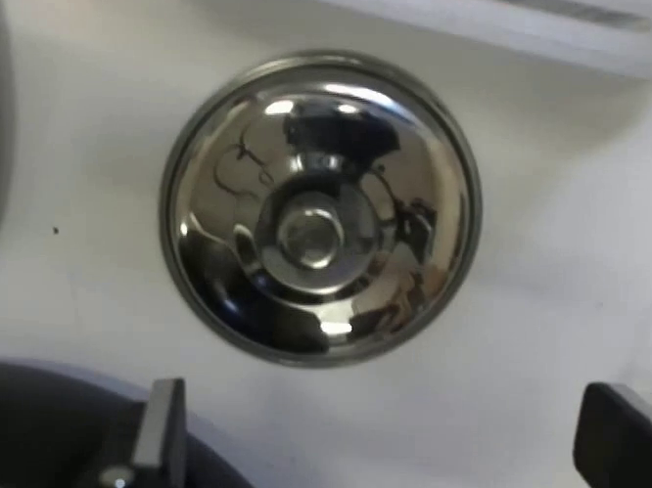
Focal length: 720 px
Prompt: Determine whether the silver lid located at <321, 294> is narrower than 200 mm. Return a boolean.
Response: True

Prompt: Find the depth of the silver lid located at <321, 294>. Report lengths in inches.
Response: 8.7 in.

